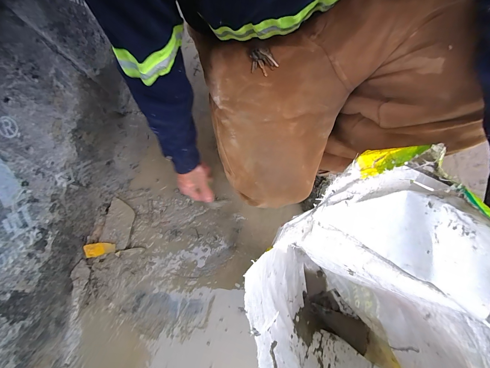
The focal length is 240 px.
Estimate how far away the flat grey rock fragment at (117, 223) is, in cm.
61.4
